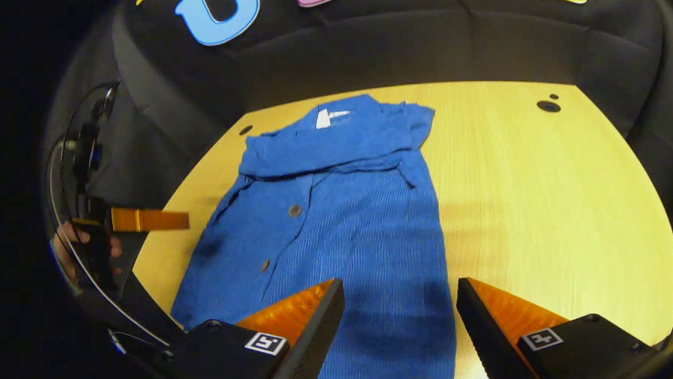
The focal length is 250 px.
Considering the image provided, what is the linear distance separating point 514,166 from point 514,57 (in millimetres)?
363

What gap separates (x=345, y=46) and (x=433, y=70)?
229mm

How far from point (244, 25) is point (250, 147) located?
1.373 ft

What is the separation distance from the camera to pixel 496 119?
1.127 feet

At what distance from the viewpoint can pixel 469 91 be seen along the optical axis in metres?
0.44

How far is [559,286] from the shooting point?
0.14 metres

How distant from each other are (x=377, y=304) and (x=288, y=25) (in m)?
0.68

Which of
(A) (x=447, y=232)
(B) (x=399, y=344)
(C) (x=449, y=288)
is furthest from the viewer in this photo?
(A) (x=447, y=232)

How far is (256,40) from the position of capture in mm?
534

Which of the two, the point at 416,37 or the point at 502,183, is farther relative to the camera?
the point at 416,37

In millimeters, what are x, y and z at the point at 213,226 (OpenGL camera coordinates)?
(-227, -75, -391)

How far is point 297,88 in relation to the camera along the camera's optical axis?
2.233 ft

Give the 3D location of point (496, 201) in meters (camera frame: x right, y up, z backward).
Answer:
(0.187, -0.018, -0.237)

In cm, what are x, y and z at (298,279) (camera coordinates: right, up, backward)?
(-4.7, -11.4, -25.3)

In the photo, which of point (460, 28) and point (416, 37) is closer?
point (460, 28)

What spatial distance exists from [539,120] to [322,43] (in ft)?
1.77

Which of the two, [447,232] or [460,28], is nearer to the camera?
[447,232]

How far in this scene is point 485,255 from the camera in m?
0.20

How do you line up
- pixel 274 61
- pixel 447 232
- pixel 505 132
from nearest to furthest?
pixel 447 232
pixel 505 132
pixel 274 61

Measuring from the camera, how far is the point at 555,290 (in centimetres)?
13.6

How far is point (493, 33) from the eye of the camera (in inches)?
12.83

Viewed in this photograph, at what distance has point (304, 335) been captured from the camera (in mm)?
86

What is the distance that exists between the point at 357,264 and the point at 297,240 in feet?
0.30
